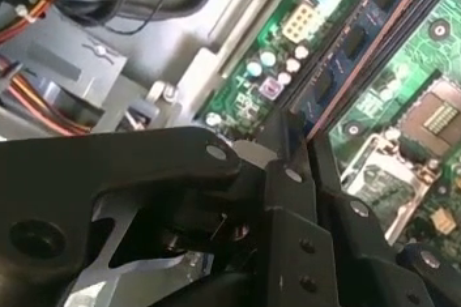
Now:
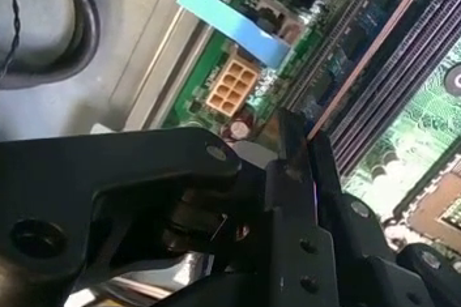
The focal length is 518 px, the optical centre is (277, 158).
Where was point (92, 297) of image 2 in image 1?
hidden
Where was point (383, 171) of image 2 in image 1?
[387, 88]
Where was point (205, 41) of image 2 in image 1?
out of view
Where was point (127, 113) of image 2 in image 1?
[221, 43]
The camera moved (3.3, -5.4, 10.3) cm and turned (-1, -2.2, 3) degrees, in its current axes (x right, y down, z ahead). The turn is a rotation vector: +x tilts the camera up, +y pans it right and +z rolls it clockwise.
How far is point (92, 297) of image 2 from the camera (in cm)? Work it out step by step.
Match in image 1: hidden, so can't triangulate
Depth by eye: about 22.4 cm
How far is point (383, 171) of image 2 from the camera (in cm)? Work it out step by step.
Match in image 1: (387, 88)
Lens distortion: small
Corrected for the turn = (387, 88) rotated by (1, 2.2, -3) degrees = (404, 72)
Disparity in y = 72 - 171 = -99 px
Pixels from centre = 72 - 158 = -86 px
Depth = (focal length * move down - pixels from centre * move ahead) / disparity = (518 * (-5.4) - (-86) * 10.3) / (-99) = (-2797.2 - (-885.8)) / (-99) = -1911.4 / (-99) = 19.3 cm
